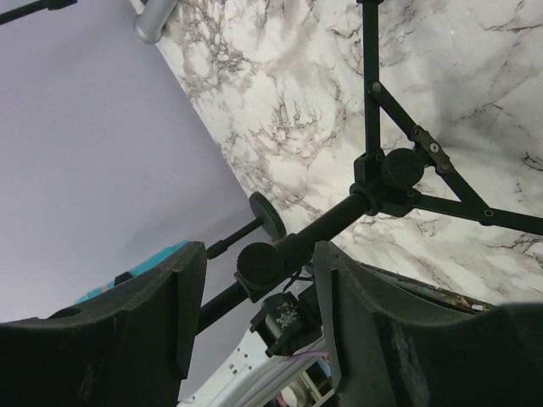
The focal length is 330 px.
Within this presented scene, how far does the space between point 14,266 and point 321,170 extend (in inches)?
25.74

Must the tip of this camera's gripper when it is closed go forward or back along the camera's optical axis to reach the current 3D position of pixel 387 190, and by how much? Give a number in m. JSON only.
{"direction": "forward", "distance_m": 0.038}

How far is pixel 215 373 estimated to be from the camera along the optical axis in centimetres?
52.7

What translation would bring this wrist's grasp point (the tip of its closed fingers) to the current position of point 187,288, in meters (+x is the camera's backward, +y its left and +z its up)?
(0.037, 0.023, -0.008)

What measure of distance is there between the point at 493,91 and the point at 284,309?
0.418 meters

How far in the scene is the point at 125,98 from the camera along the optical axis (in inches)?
28.04

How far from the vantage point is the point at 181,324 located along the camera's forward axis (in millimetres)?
105

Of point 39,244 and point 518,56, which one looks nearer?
point 518,56

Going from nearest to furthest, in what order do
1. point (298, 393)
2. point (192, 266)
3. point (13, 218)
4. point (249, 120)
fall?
point (192, 266)
point (249, 120)
point (13, 218)
point (298, 393)

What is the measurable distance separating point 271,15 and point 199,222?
21.34 inches

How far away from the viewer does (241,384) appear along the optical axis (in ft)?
1.668

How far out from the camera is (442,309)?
7.1cm

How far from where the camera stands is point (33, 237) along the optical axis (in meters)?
0.666

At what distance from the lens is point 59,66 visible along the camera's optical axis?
67.4 centimetres

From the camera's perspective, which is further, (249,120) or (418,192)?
(249,120)

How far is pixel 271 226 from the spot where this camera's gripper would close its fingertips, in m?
0.508

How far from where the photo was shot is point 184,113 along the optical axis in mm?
749

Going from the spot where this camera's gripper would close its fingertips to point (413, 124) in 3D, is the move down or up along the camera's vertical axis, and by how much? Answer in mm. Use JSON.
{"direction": "up", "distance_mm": 68}

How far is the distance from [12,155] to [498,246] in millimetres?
806

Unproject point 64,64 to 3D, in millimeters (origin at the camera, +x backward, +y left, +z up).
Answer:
(-677, 430, 291)

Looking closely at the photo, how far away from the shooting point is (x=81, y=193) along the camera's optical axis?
69.1 centimetres

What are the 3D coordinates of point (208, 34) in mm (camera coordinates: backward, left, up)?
(-432, 86, 224)

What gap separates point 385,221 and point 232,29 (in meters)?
0.268

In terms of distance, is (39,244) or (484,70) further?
(39,244)

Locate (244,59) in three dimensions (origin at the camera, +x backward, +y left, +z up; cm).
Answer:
(-38.8, 3.4, 17.0)

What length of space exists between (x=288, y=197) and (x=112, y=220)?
410 mm

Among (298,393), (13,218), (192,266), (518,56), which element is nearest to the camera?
(192,266)
